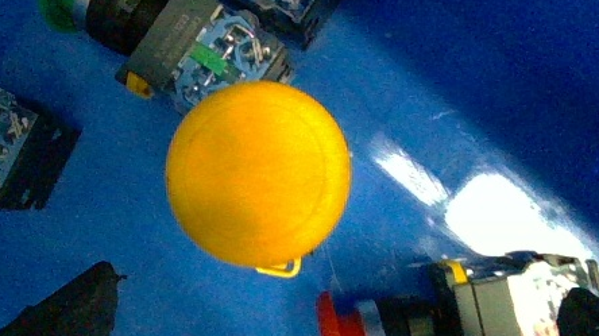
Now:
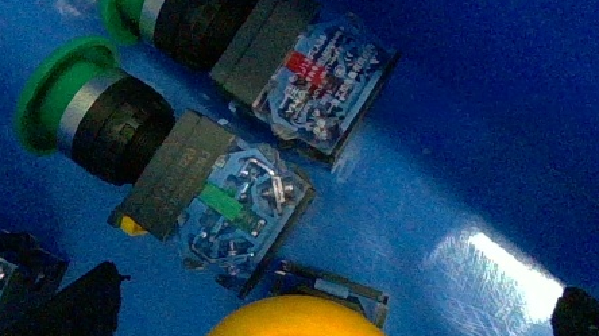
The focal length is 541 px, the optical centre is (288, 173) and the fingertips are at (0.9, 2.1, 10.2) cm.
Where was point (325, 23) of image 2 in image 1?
out of view
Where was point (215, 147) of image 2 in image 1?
[205, 14]
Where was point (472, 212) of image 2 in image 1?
[427, 86]
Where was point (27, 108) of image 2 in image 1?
out of view
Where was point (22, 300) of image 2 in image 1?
[42, 149]
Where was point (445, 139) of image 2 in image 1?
[406, 24]
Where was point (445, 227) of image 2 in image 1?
[403, 99]
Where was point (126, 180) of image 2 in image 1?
[131, 49]
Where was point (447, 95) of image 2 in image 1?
out of view
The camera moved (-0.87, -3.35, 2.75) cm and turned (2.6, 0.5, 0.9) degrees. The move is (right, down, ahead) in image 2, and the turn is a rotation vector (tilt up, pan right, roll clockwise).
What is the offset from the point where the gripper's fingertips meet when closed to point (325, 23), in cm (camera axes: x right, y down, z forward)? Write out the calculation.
In image 1: out of view, so can't triangulate
Estimated depth ~ 14.0 cm
Right of the camera = (x - centre x) * depth / focal length = (325 - 288) * 14.0 / 541 = 1.0 cm
Down from the camera = (y - centre y) * depth / focal length = (23 - 173) * 14.0 / 541 = -3.9 cm
Offset = (right, down, depth) - fingertips = (1.0, -3.9, 14.0) - (0.9, 2.1, 10.2) = (0.1, -6.0, 3.8) cm
Would the fingertips close on that exact spot? no
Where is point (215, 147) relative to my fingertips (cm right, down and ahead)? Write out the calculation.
In image 1: (205, 14)
Lens distortion: small
With the camera's turn undone = (205, 14) rotated by (-2.6, -0.5, -0.9) degrees = (199, 41)
Disparity in y = 41 - 147 = -106 px
Pixels from centre = 41 - 173 = -132 px
Depth = (focal length * move down - pixels from centre * move ahead) / disparity = (541 * (-3.35) - (-132) * 2.75) / (-106) = (-1812.35 - (-363)) / (-106) = -1449.35 / (-106) = 13.7 cm
Right of the camera = (x - centre x) * depth / focal length = (215 - 288) * 13.7 / 541 = -1.8 cm
Down from the camera = (y - centre y) * depth / focal length = (147 - 173) * 13.7 / 541 = -0.7 cm
Offset = (right, down, depth) - fingertips = (-1.8, -0.7, 13.7) - (0.9, 2.1, 10.2) = (-2.7, -2.8, 3.5) cm
Would the fingertips close on that exact spot? no
